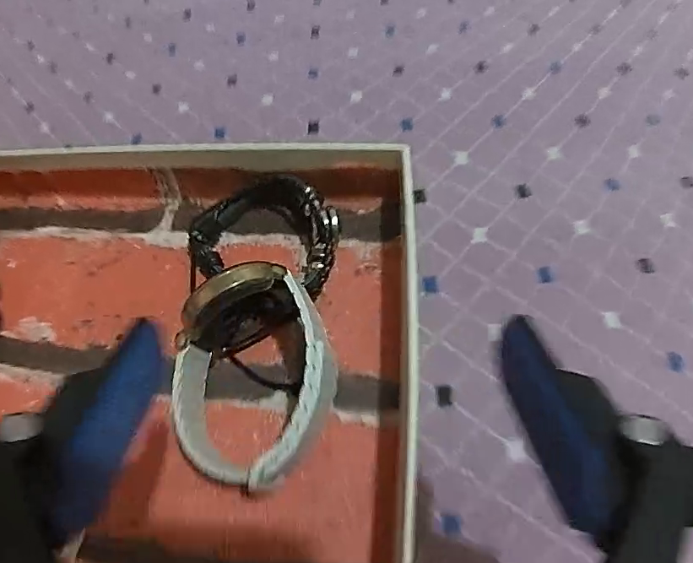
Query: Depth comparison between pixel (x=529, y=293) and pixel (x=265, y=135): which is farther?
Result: Of pixel (x=529, y=293) and pixel (x=265, y=135), the camera is farther from pixel (x=265, y=135).
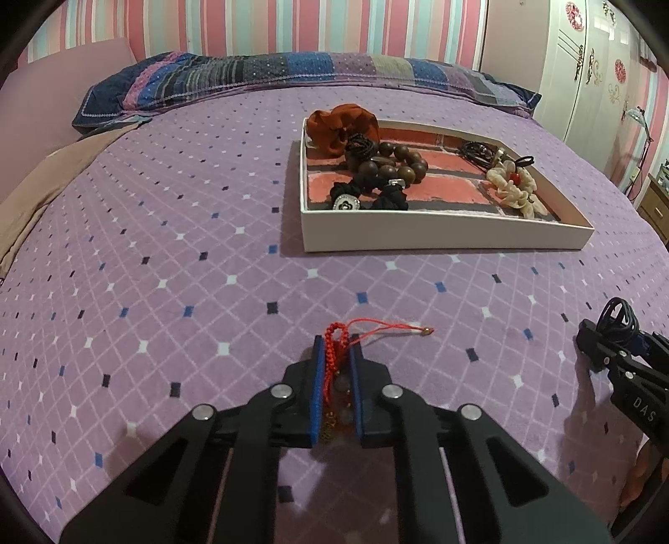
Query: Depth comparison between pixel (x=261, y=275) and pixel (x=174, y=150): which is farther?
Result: Of pixel (x=261, y=275) and pixel (x=174, y=150), the camera is farther from pixel (x=174, y=150).
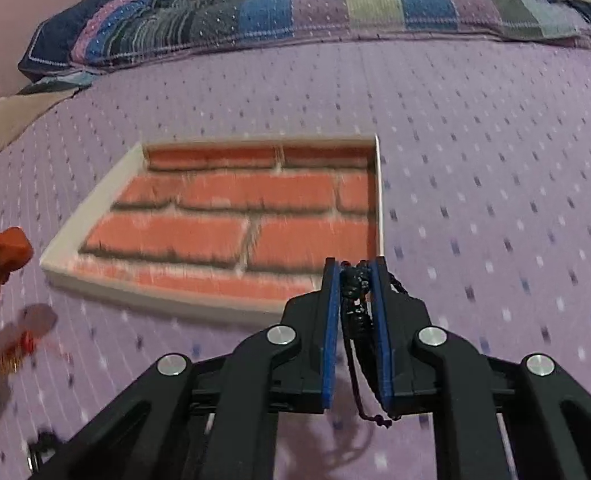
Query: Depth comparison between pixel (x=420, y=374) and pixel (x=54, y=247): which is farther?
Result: Of pixel (x=420, y=374) and pixel (x=54, y=247), the camera is farther from pixel (x=54, y=247).
